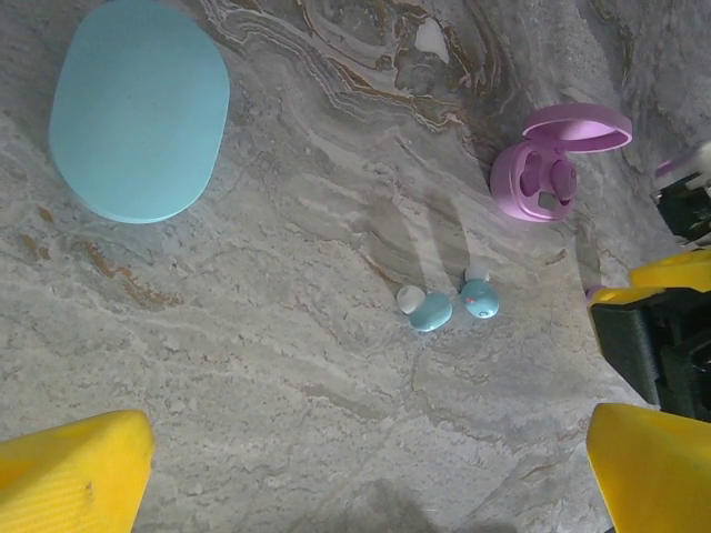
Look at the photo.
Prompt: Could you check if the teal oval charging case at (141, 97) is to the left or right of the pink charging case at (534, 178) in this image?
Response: Left

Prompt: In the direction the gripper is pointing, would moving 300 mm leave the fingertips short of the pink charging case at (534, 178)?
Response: No

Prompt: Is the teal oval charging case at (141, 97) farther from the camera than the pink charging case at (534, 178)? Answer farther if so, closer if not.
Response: Closer

